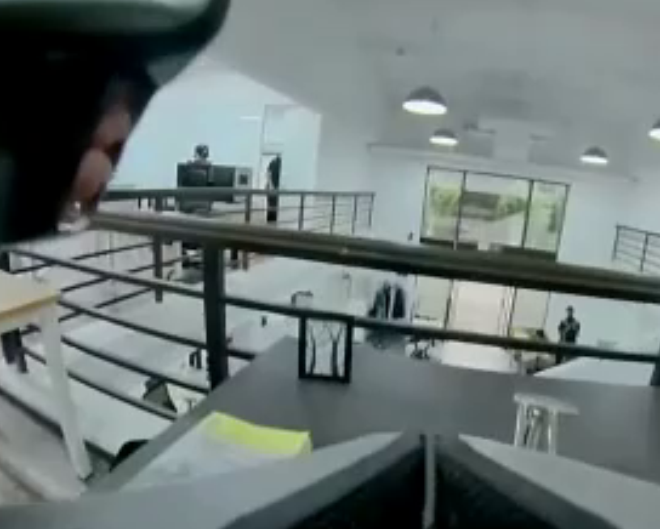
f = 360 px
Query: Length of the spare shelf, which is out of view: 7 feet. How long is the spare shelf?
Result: The spare shelf is 7 feet long.
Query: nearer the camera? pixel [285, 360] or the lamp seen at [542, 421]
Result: lamp seen at [542, 421]
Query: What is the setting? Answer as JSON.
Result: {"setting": "indoor office-like space with an upper level and railings"}
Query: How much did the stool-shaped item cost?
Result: The photo can't tell me what it cost.
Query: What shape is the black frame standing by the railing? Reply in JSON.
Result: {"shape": "rectangular"}
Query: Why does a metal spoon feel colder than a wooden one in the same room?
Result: Metal conducts heat away from your hand faster than wood does.
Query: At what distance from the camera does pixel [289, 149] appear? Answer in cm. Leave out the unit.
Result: 530.9
